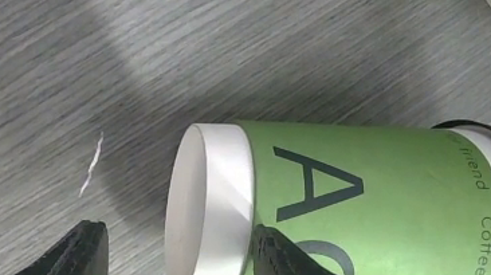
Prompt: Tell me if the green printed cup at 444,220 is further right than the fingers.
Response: Yes

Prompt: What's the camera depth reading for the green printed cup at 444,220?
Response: About 16.0cm

